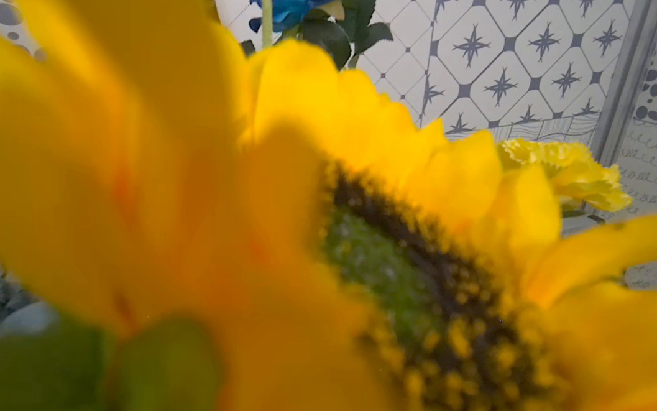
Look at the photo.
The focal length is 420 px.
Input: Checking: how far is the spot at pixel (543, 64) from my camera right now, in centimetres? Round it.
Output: 68 centimetres
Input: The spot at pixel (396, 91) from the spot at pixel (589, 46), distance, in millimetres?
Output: 356 millimetres
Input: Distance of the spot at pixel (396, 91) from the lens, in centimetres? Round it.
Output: 57 centimetres
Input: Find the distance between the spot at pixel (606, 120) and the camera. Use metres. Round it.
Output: 0.78 metres
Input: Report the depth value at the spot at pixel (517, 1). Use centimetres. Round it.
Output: 61 centimetres
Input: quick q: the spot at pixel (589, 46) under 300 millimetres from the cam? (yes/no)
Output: no
